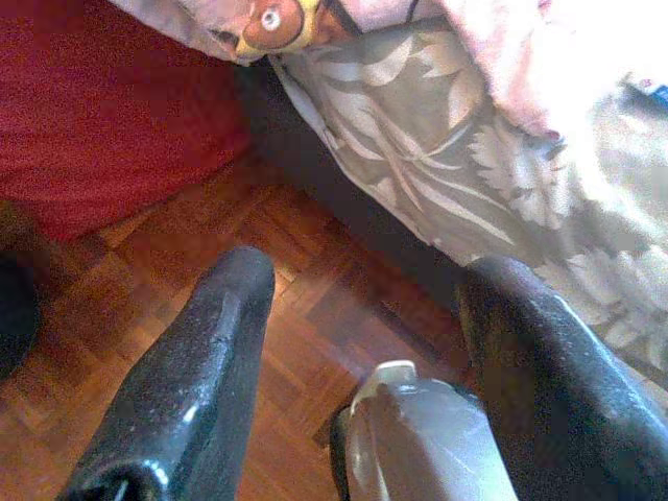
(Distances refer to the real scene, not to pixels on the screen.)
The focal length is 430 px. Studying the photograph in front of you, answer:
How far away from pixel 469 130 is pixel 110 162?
46.0 cm

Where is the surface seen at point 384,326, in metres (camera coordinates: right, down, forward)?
(0.073, 0.107, 0.642)

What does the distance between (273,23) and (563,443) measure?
0.984 feet

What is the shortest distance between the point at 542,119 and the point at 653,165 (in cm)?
8.5

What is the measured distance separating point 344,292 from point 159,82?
381mm

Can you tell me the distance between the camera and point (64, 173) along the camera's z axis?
513 mm

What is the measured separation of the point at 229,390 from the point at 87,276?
703mm

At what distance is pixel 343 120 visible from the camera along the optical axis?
39.7 centimetres

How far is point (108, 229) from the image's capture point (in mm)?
674

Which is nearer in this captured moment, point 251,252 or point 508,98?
point 251,252

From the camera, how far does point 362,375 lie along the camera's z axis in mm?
629

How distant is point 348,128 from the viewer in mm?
403

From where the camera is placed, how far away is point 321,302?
2.138 feet

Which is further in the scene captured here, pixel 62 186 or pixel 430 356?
pixel 430 356

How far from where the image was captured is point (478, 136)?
30.2 cm

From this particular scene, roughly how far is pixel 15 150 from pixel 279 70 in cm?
30.0

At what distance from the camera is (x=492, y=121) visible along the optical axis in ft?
0.94

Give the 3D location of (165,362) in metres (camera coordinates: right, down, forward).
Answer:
(-0.025, 0.016, 0.061)

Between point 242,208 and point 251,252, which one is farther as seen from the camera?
point 242,208

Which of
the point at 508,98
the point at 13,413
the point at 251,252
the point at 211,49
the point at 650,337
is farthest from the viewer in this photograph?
the point at 13,413

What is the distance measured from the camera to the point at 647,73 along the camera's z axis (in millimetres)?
265

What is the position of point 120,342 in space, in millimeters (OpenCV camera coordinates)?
(-326, 130, 633)

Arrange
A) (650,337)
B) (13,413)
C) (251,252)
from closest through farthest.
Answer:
(251,252) < (650,337) < (13,413)
